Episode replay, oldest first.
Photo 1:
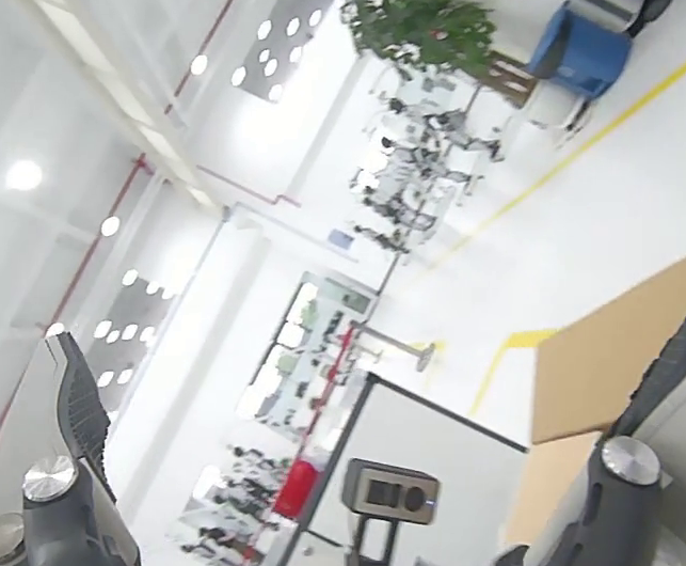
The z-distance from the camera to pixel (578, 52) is 11 feet.
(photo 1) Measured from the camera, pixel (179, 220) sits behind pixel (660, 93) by 17 feet.
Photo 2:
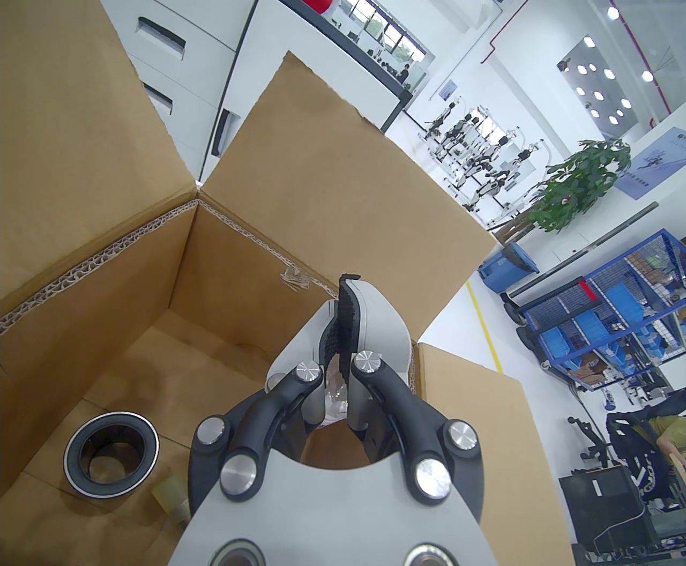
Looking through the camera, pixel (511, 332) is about 9 feet away.
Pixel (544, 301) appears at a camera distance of 10 feet.
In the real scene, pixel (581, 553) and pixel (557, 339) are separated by 7 feet, point to point.
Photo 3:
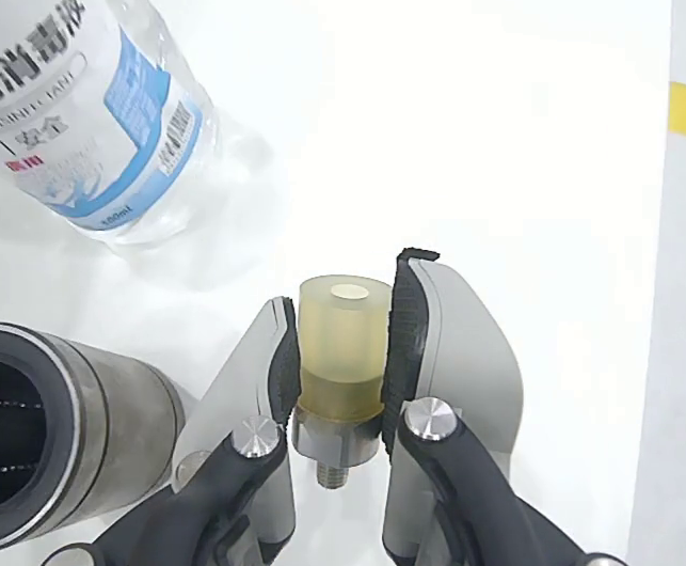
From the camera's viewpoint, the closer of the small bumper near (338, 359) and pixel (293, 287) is the small bumper near (338, 359).
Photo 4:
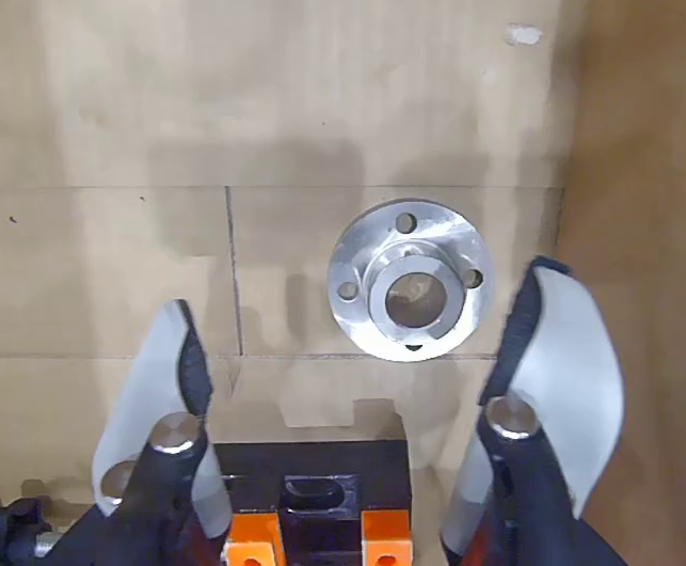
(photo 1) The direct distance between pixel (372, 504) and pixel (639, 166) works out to 9 feet.
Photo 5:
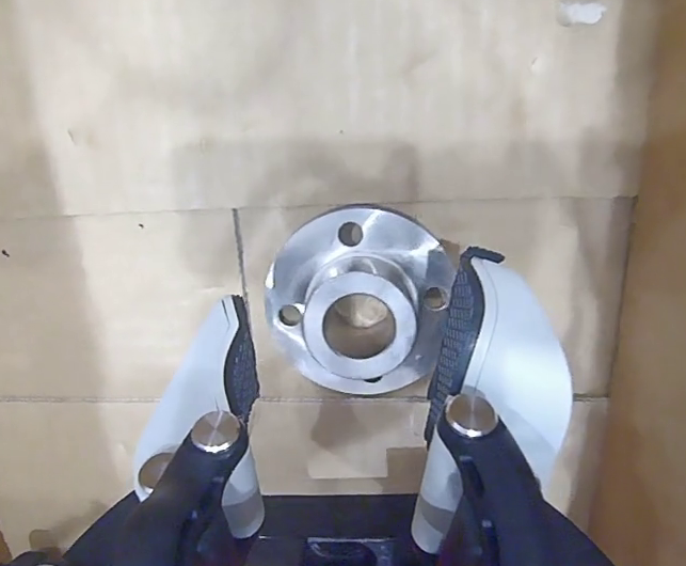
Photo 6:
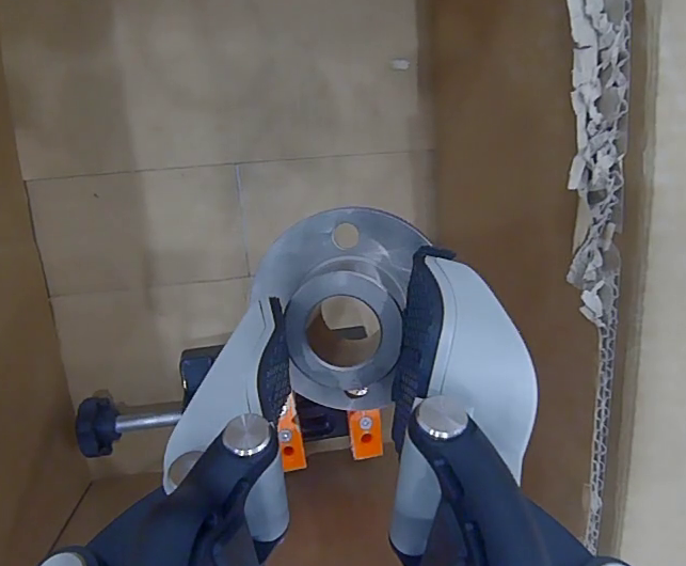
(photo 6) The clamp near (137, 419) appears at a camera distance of 1 foot.
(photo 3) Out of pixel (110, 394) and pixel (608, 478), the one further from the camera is pixel (608, 478).
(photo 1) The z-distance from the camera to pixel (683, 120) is 8 feet.
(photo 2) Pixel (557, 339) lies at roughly 9 feet from the camera.
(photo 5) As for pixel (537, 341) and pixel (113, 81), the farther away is pixel (113, 81).
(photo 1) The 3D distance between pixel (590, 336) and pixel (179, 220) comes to 26 feet.
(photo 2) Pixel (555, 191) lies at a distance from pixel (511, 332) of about 5 feet.
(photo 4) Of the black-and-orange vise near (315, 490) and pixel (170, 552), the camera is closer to pixel (170, 552).
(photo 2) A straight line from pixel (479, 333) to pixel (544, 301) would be 5 feet long.
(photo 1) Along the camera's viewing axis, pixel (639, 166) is 8 feet out.
